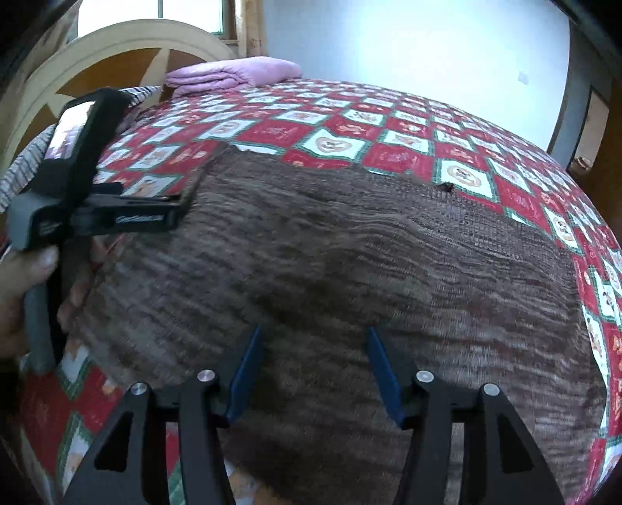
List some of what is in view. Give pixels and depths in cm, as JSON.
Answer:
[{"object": "garment", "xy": [350, 249], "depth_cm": 15.5}]

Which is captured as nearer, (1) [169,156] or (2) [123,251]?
(2) [123,251]

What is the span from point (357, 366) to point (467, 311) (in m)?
0.08

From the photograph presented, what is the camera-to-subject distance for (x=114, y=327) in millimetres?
115

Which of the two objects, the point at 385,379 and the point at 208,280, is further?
the point at 208,280

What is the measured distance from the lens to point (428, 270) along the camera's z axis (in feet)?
0.47

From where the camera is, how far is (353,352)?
117mm

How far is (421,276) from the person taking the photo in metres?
0.14

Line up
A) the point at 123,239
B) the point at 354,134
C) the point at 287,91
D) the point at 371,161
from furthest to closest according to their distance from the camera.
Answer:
1. the point at 287,91
2. the point at 354,134
3. the point at 371,161
4. the point at 123,239

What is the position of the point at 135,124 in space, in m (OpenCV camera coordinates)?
(-0.599, -0.485, 0.526)

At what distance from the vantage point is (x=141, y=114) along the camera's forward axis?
0.63 m

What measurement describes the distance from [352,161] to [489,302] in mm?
221

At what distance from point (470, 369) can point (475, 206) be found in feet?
0.52

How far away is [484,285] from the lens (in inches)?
5.27

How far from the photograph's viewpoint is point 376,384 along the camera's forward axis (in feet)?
0.35

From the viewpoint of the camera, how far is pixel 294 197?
19.1 cm

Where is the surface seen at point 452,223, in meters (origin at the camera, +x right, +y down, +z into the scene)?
(0.114, -0.036, 0.169)

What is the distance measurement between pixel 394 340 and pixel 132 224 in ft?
0.59
